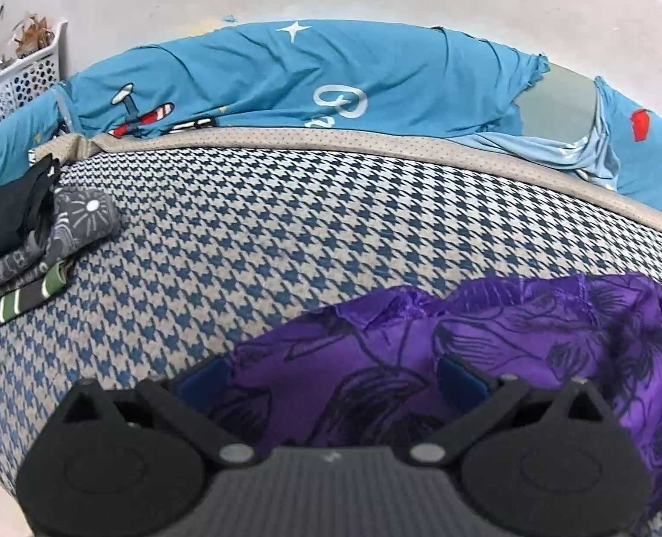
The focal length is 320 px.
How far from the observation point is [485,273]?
0.265 meters

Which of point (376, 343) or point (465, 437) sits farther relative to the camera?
point (376, 343)

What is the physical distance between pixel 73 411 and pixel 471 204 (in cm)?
36.5

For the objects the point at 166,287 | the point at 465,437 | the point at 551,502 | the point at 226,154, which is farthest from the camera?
the point at 226,154

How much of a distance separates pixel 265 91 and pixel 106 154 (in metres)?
0.334

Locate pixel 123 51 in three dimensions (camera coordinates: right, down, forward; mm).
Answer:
(-439, -467, 461)

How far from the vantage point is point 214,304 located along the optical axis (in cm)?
25.4

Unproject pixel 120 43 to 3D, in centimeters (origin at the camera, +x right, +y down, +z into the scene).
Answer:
(-44.8, -48.9, 45.0)

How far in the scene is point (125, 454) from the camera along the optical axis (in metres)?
0.049

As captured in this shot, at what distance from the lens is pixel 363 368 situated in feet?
0.489

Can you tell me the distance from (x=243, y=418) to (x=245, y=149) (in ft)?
1.283

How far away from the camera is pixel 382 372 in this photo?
0.147 m

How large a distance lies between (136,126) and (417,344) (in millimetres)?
577

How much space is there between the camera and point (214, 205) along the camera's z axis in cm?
33.9

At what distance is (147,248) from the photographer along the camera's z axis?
29.8 cm

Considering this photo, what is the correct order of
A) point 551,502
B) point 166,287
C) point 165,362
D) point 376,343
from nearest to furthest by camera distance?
1. point 551,502
2. point 376,343
3. point 165,362
4. point 166,287

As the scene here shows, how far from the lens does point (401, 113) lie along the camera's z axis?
391 millimetres

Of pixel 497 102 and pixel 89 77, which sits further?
pixel 89 77

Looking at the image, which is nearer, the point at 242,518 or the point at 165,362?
the point at 242,518

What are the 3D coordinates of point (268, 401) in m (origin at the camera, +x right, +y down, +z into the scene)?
(-0.030, 0.062, 0.140)

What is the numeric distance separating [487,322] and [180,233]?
0.294 metres

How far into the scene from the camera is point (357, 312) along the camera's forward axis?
0.193 m

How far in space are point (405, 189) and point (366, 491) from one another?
0.331 m
